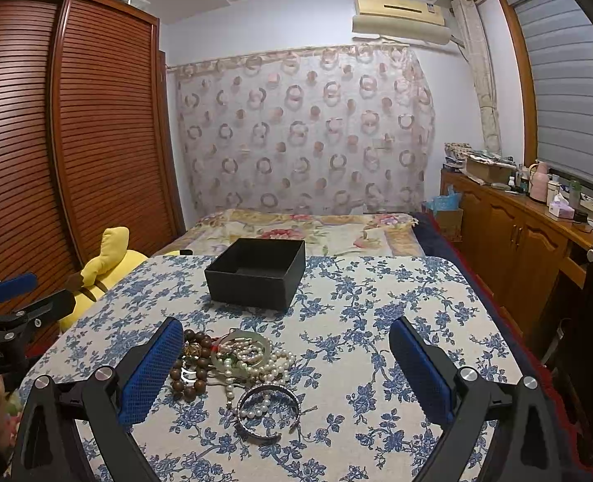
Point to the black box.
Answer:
[256,272]

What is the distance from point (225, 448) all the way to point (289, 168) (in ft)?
7.103

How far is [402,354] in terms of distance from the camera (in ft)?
0.297

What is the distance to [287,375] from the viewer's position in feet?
0.806

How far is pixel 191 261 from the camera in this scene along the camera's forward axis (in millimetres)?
520

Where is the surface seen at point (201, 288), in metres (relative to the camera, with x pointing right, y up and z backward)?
(-0.166, -0.083, -0.420)

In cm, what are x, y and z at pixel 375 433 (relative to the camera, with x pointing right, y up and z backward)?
(7.4, -17.3, -17.4)

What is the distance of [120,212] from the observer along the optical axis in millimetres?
961

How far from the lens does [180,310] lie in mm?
361

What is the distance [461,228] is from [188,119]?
2542 mm

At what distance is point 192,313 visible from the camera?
0.355m

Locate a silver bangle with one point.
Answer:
(268,415)

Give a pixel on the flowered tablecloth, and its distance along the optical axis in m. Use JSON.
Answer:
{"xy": [370, 343], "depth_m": 0.283}

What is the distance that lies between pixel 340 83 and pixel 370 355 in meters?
2.159

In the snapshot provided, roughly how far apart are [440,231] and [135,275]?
4.702ft

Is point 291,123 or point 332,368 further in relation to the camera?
point 291,123

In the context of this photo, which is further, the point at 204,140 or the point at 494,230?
the point at 204,140

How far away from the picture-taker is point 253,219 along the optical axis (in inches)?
60.77

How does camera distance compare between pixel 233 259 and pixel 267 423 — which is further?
pixel 233 259

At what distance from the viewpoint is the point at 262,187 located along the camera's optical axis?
2256mm
